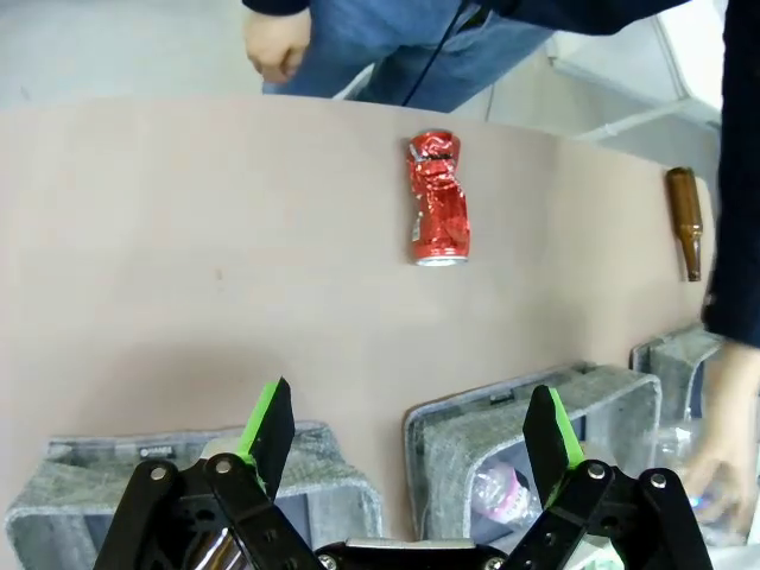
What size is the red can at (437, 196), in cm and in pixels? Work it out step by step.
Physical size: about 12.9 cm
Edge pixels: (434, 130), (442, 264)
Size in pixels = sqrt((442 - 434)^2 + (264 - 130)^2) = 134 px
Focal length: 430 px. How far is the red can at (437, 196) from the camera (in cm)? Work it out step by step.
Distance from the camera = focal length * physical size / size in pixels = 430 * 12.9 / 134 = 41.4 cm
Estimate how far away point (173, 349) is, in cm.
33.7
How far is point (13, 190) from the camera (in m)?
0.281
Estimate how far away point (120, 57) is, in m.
0.937
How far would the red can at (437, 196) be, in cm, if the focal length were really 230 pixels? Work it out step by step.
Distance from the camera = focal length * physical size / size in pixels = 230 * 12.9 / 134 = 22.1 cm
